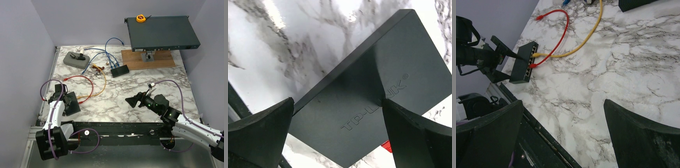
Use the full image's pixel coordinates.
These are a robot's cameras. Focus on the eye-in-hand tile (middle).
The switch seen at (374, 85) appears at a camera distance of 14cm.
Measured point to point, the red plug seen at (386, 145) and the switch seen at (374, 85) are 10cm apart.
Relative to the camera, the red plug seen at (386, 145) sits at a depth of 19cm.
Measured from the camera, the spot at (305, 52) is 15cm away.
